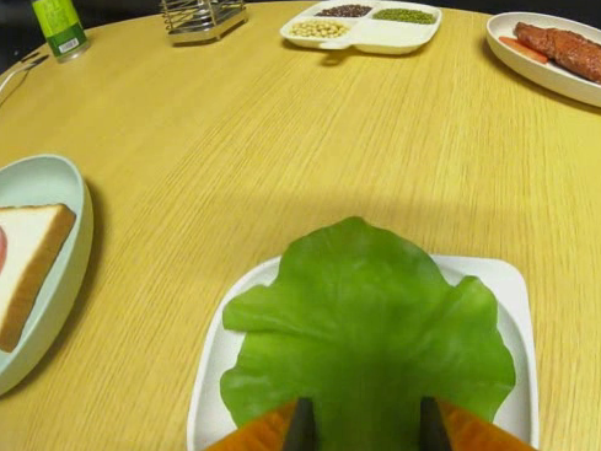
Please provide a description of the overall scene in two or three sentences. A wooden-patterned table holds several dishes of food, with a large green lettuce leaf on a white square plate in the foreground and the tips of a gripper at the bottom edge. A slice of bread rests in a pale green dish on the left, while a reddish-brown piece of food lies on a white plate at the upper right. A metal rack, a green container and a divided white dish of small beans or grains stand toward the back.
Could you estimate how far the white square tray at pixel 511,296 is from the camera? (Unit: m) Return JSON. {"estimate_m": 0.166}
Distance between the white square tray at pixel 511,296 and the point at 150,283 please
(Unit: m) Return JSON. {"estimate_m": 0.191}
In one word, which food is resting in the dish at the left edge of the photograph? Bread
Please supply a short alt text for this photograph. A gripper is positioned over a lettuce leaf on a white plate, with other foods arranged around the table.
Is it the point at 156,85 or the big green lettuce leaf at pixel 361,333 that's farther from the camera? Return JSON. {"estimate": "point at 156,85"}
